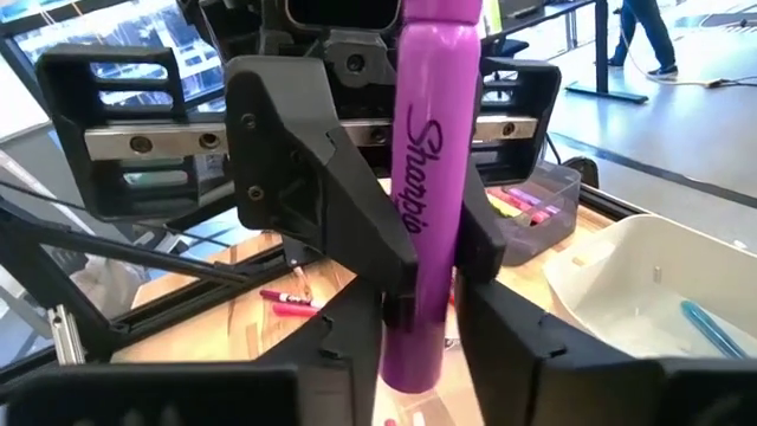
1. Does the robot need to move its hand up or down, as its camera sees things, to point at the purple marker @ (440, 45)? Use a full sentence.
From the wrist cam's viewpoint, getting the tool on the purple marker @ (440, 45) means going up.
